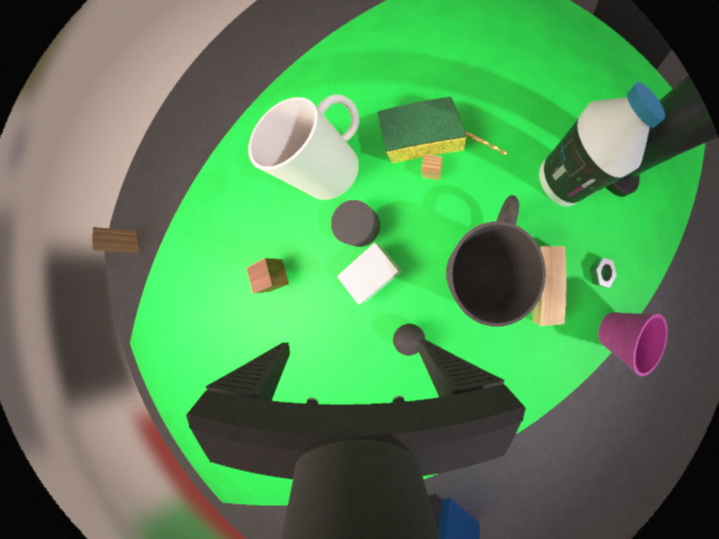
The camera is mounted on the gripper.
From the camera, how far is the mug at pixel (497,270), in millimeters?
~231 mm
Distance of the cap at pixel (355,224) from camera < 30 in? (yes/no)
Yes
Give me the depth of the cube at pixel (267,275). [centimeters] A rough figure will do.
~29 cm
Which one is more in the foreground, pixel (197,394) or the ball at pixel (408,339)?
The ball at pixel (408,339)
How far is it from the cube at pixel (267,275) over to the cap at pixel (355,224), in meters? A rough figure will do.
~0.13 m
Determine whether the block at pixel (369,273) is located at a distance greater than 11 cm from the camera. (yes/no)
Yes
